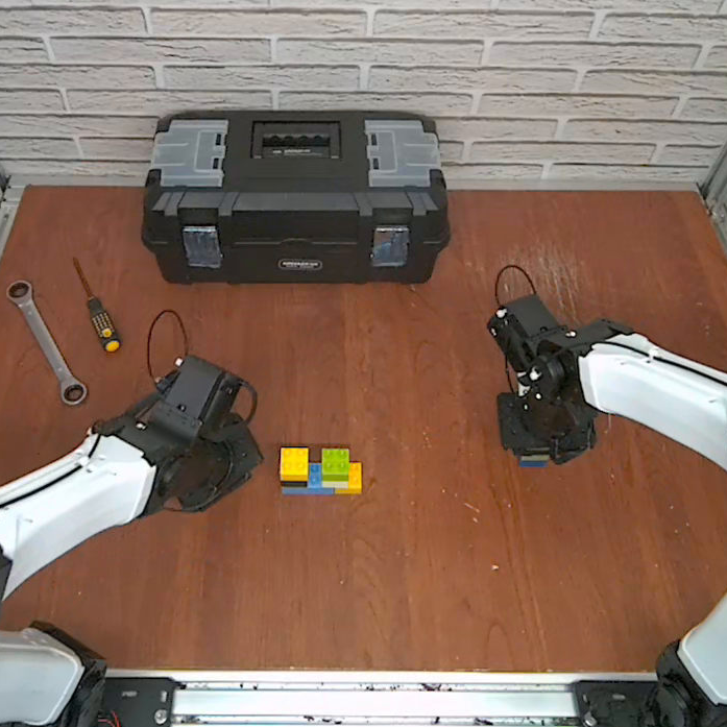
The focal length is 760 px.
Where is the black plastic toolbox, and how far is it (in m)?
(232, 197), 0.970 m
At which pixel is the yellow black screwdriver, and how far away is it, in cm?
(102, 324), 102.5 cm
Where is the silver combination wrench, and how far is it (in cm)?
(71, 391), 98.6 cm
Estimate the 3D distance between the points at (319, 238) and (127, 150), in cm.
39.7
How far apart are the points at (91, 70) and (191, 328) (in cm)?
40.9
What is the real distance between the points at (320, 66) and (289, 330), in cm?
38.8
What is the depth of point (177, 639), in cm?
80.9
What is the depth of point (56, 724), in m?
0.635
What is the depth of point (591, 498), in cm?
90.8
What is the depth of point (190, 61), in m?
1.098
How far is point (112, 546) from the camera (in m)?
0.881
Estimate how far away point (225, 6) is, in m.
1.030
